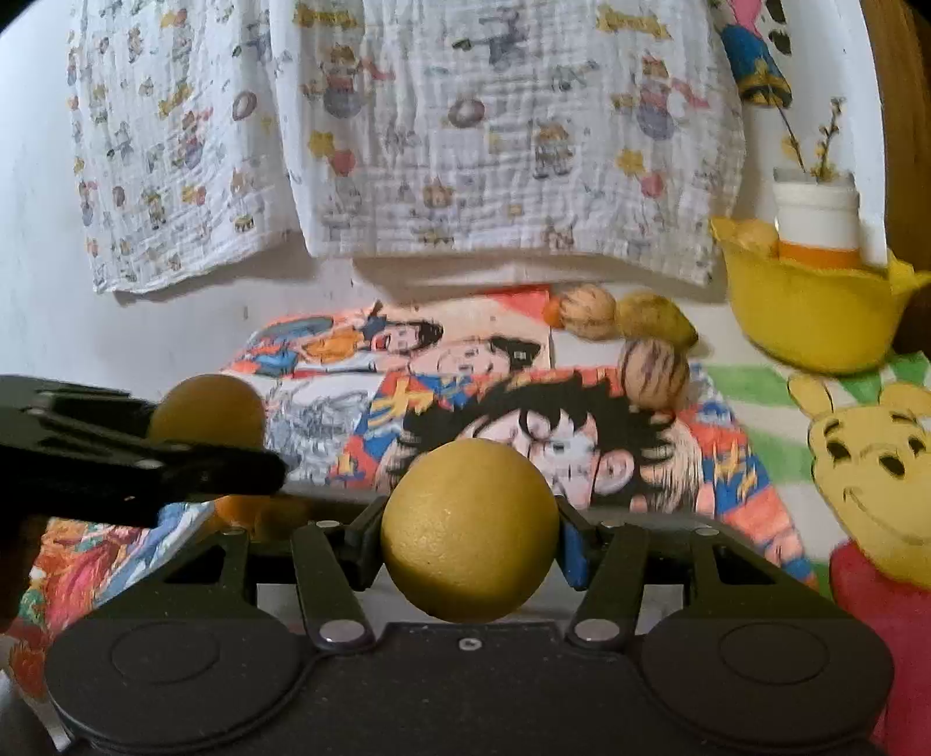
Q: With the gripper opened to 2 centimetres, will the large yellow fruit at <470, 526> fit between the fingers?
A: Nope.
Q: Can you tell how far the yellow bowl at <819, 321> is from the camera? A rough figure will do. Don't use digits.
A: Twenty-four centimetres.
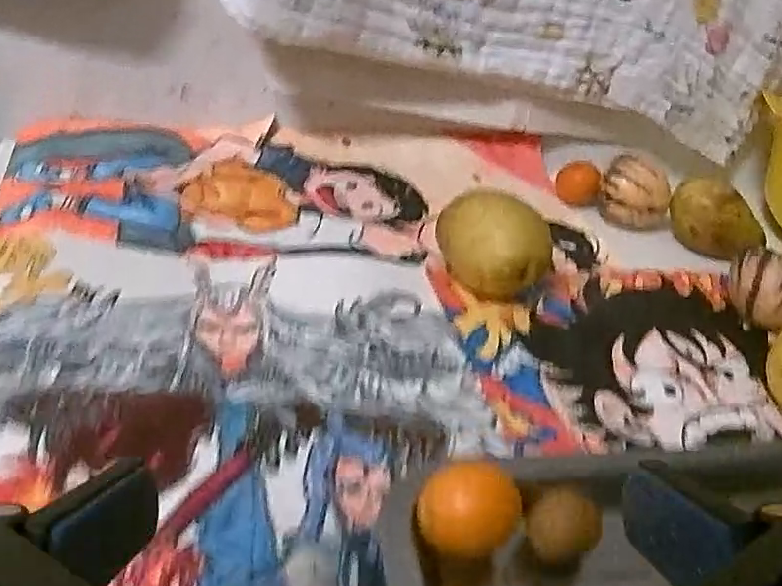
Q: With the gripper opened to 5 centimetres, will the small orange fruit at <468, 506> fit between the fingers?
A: Yep.
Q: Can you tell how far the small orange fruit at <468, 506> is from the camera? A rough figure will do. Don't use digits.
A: Twenty-three centimetres.
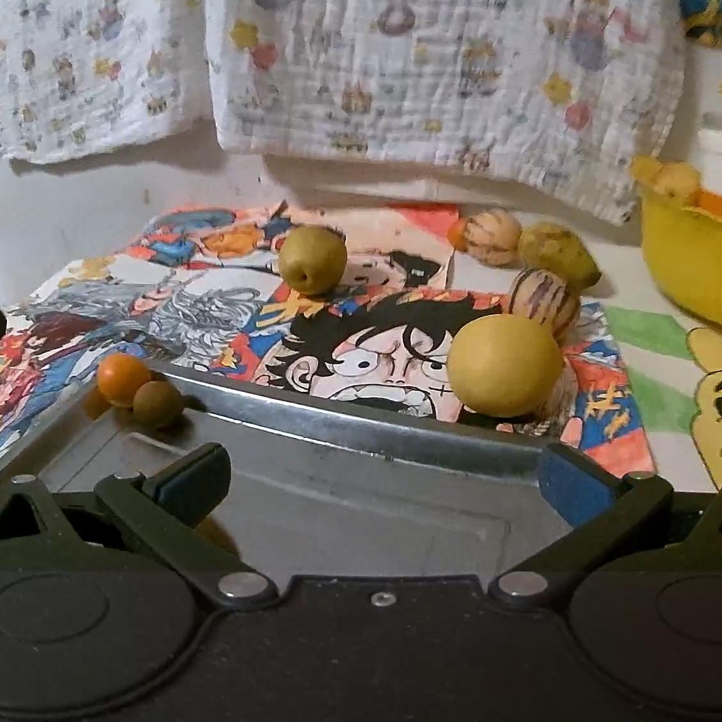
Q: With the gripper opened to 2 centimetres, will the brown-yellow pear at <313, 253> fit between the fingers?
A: Nope.
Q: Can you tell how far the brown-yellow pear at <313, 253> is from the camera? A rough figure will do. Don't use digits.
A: Thirty-five centimetres.
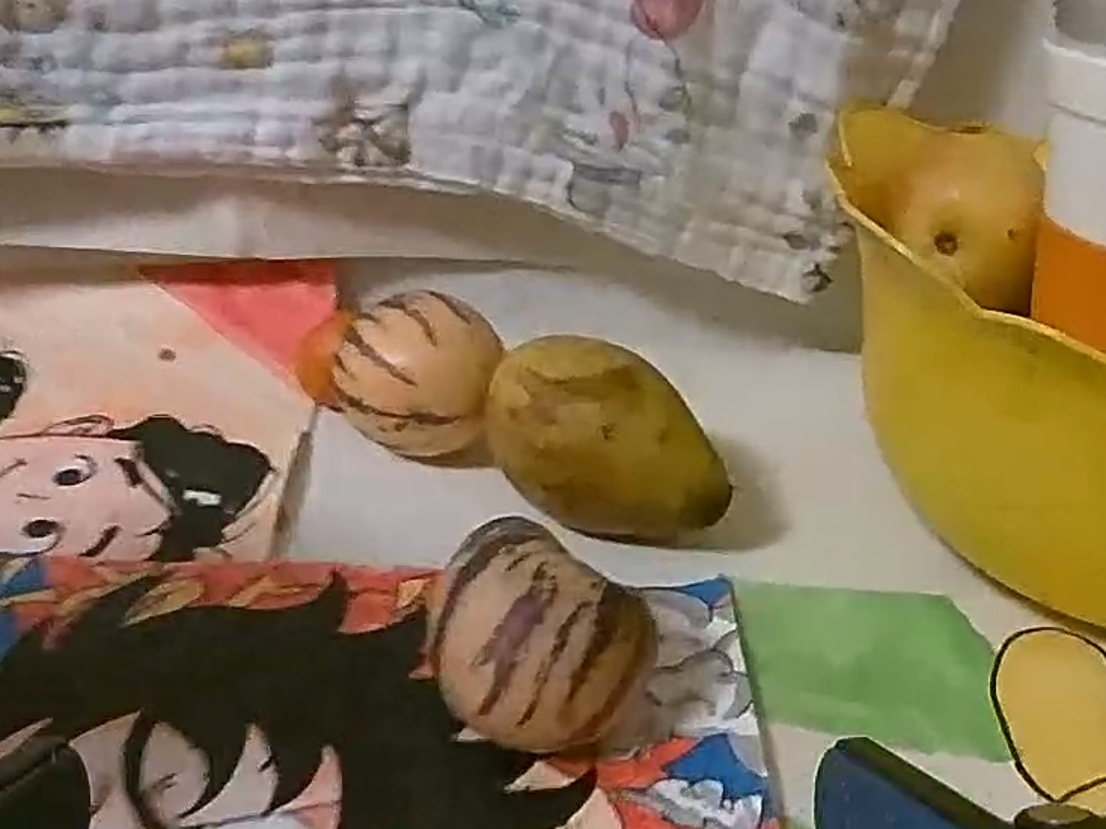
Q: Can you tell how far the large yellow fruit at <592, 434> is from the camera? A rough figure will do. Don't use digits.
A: Thirty centimetres.
